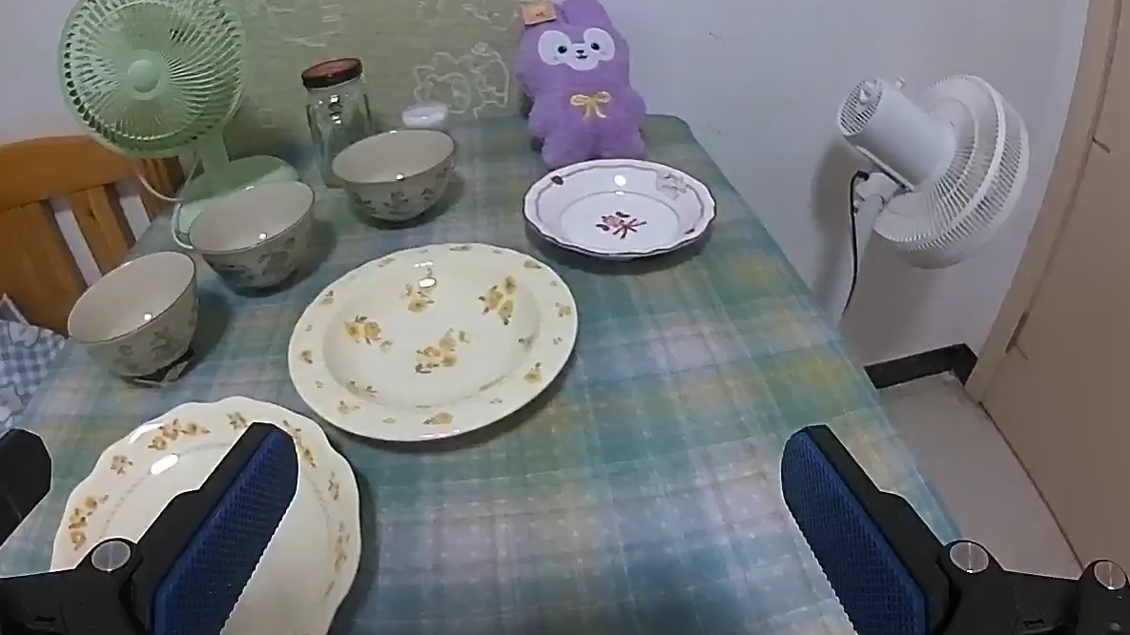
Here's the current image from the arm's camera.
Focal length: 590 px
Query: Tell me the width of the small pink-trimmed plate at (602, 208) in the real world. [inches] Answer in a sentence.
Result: That'd be about 6.8 inches.
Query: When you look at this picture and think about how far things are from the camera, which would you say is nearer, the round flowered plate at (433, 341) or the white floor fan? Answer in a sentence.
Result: The round flowered plate is nearer.
